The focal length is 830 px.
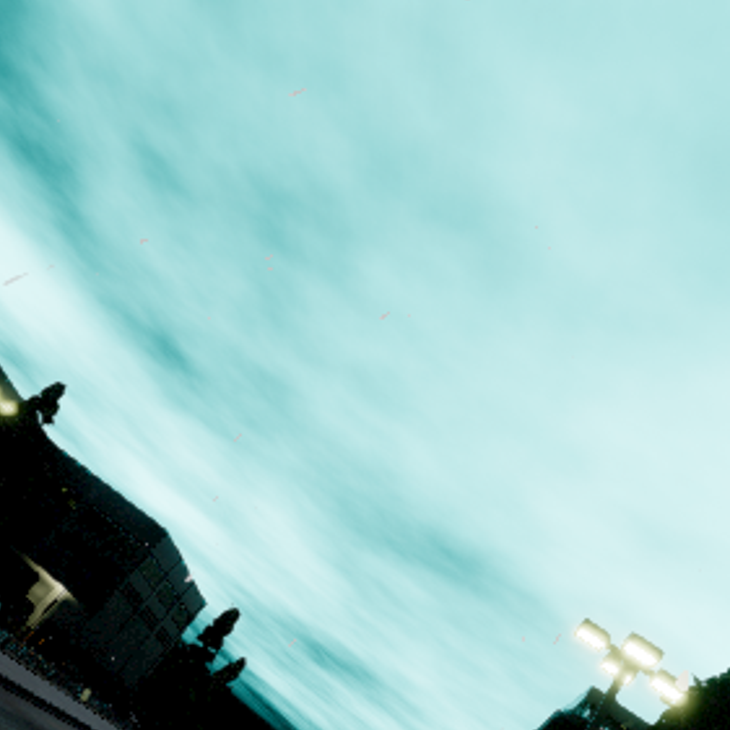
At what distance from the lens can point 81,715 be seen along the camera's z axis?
47314mm

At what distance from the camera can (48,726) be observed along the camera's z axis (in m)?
33.2

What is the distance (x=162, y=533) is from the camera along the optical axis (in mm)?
78179

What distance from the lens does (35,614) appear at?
6600cm
